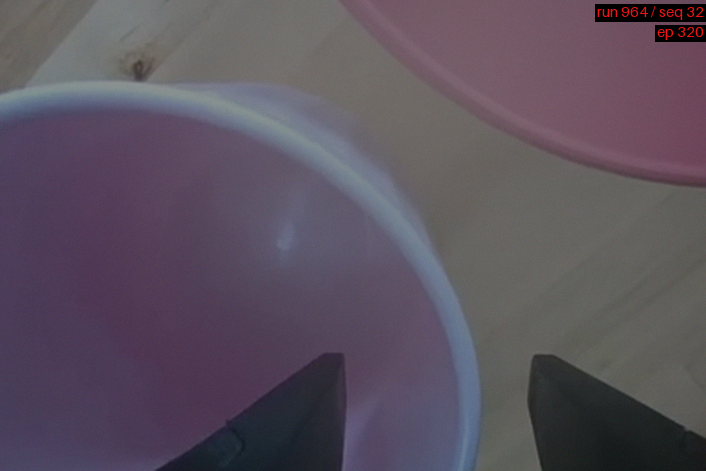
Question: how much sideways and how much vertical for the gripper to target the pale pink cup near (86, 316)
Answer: 7.8 centimetres left and 0.5 centimetres up

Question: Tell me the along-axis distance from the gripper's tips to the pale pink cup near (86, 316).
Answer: 2.1 centimetres

